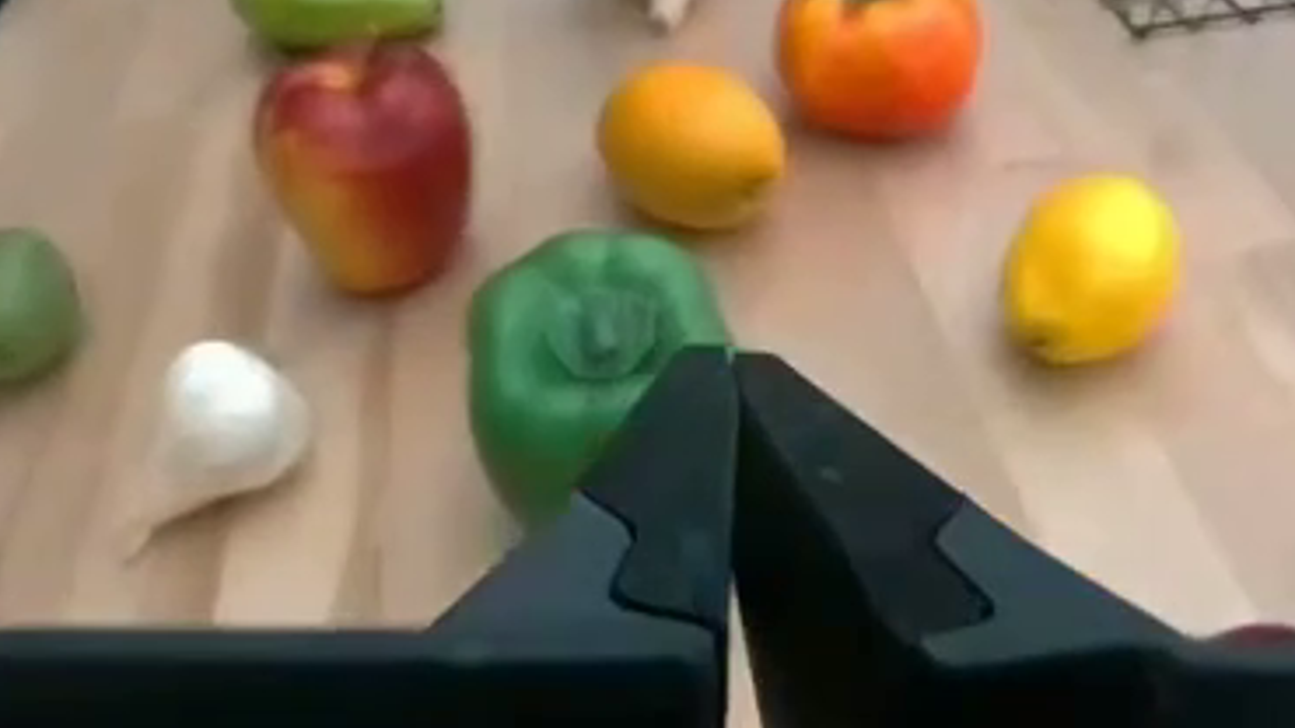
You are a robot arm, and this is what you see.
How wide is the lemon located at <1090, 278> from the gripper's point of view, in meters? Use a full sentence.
To grasp the lemon located at <1090, 278>, the gripper must open about 0.050 m.
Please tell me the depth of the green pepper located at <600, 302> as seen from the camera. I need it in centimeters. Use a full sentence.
The depth of the green pepper located at <600, 302> is 29.9 cm.
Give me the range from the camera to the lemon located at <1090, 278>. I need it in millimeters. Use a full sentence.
Relative to the camera, the lemon located at <1090, 278> sits at a depth of 340 mm.
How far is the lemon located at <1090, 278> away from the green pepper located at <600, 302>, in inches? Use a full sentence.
The direct distance between the lemon located at <1090, 278> and the green pepper located at <600, 302> works out to 6.0 in.
